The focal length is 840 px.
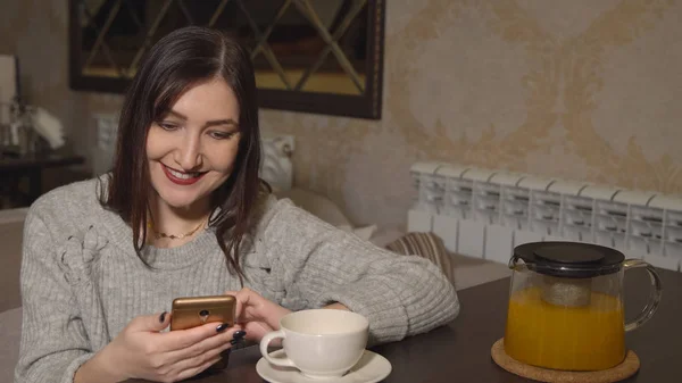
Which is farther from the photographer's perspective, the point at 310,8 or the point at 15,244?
the point at 310,8

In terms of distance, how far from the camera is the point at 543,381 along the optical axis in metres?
0.93

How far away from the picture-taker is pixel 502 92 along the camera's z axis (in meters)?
2.26

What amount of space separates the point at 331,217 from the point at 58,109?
200 cm

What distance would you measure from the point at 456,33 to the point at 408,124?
1.04 feet

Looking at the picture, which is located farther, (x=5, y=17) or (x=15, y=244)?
(x=5, y=17)

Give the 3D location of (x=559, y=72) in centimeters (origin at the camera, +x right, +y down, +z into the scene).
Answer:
(56, -30, 213)

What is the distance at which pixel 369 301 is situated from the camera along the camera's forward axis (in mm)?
1078

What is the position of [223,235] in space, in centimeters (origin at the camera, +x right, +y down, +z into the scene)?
(-18, 7, 131)

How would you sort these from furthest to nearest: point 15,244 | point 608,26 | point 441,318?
point 608,26 → point 15,244 → point 441,318

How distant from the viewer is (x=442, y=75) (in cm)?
240

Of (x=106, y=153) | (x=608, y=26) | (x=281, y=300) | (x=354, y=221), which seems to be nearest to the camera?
(x=281, y=300)

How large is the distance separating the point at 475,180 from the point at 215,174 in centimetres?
117

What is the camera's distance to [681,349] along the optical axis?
1.04 m

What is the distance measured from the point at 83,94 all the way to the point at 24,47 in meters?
0.49

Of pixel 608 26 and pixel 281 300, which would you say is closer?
pixel 281 300

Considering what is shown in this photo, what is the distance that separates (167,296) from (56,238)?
184 mm

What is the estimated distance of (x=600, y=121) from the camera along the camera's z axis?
2.07 metres

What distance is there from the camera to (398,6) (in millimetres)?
2496

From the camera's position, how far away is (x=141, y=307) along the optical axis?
1252mm

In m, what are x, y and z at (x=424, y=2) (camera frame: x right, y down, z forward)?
(0.24, -0.55, 2.43)

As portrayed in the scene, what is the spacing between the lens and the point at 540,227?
2.15 meters

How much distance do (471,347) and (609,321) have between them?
18 centimetres
